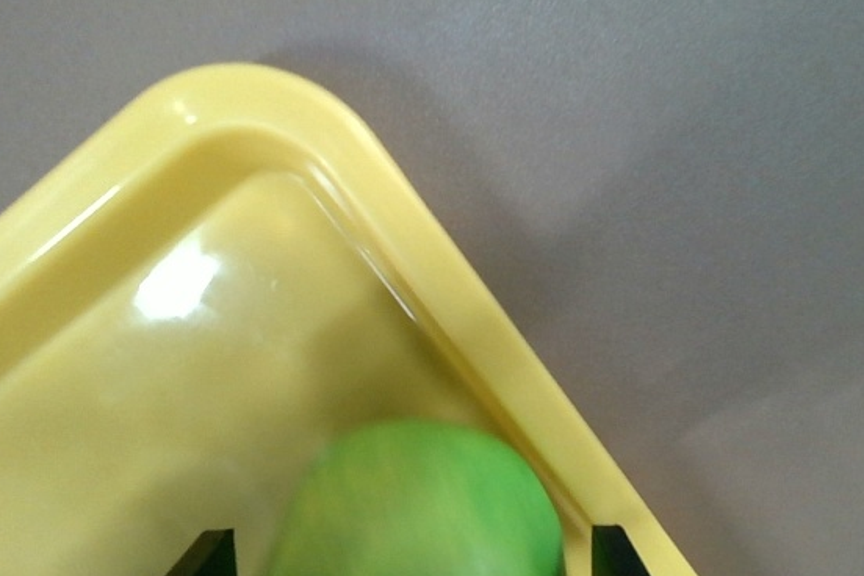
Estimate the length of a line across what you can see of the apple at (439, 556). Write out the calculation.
Real size: about 6.7 cm
Endpoints: (271, 556), (562, 556)
Size in the image = 562 - 271 = 291 px
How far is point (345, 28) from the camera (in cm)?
15.4
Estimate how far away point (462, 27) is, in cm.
15.4
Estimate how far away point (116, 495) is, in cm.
18.5
